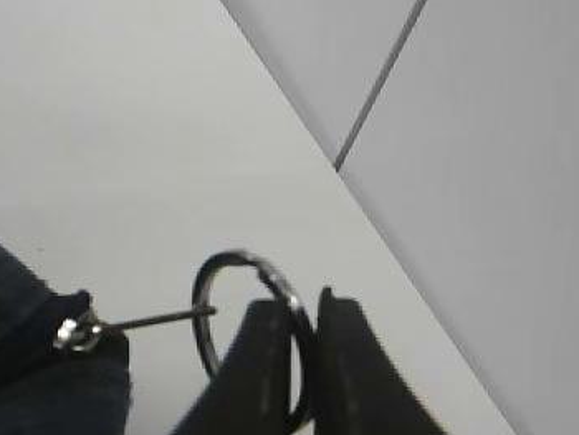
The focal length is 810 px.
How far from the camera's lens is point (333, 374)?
94mm

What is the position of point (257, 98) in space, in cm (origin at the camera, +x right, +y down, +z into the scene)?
(-1.9, -7.0, 47.7)

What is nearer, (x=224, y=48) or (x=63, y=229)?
(x=63, y=229)

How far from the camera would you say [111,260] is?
36.4 centimetres

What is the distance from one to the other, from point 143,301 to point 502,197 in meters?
0.161

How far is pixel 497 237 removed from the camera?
13.89 inches

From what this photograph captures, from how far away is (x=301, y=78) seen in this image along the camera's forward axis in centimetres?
45.2

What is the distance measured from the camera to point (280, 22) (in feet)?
1.519

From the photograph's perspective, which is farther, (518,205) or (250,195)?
(250,195)

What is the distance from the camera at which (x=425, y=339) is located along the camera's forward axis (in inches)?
15.19

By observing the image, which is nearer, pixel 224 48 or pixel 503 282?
pixel 503 282

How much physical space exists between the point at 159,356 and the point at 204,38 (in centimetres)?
23.2

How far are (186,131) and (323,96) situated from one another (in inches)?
3.02

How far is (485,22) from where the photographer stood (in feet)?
1.101

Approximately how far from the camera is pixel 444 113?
1.198 feet

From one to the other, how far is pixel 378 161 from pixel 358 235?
0.041 meters

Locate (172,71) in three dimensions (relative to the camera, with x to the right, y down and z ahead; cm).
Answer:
(-6.8, -8.4, 46.9)
